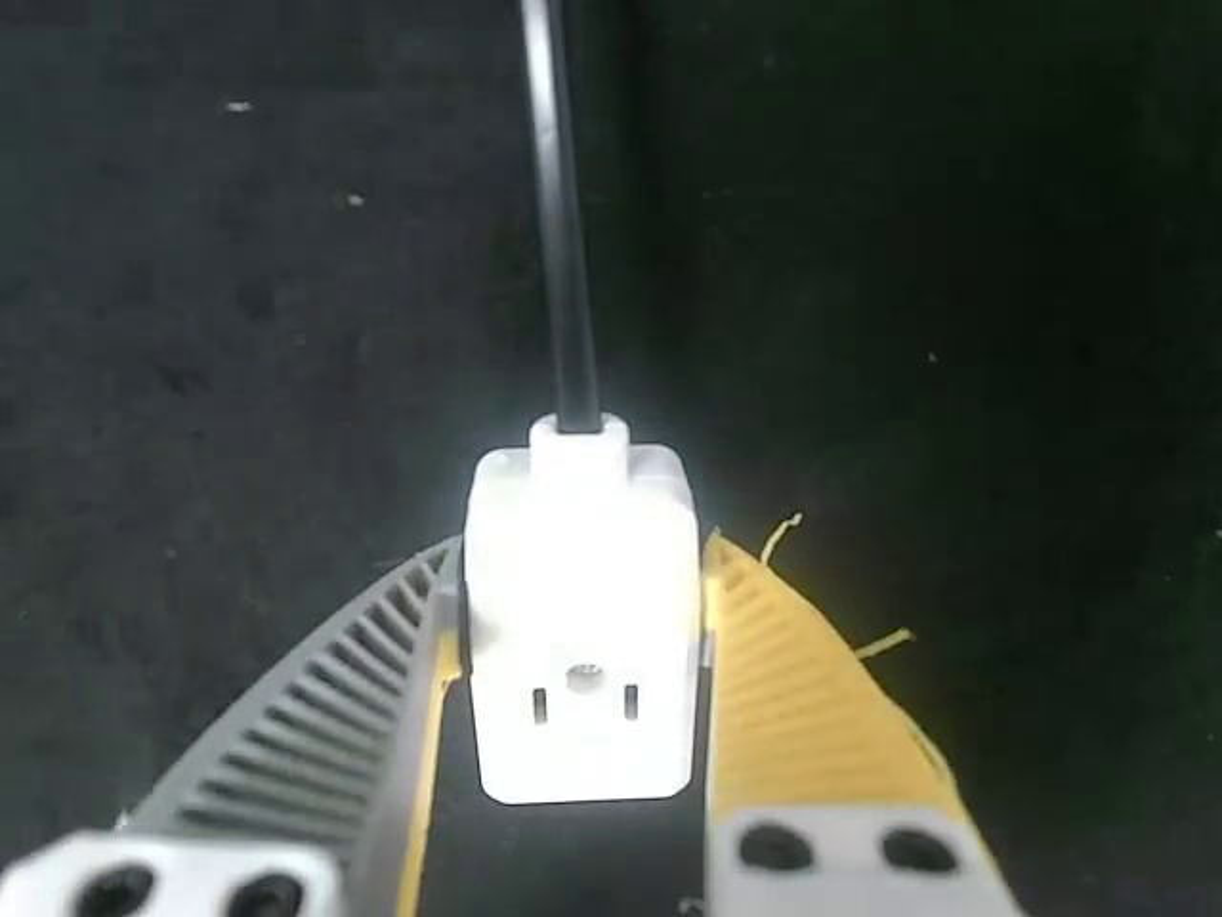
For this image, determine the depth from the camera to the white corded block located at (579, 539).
11.1 centimeters.
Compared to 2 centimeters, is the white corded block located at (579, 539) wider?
Yes.
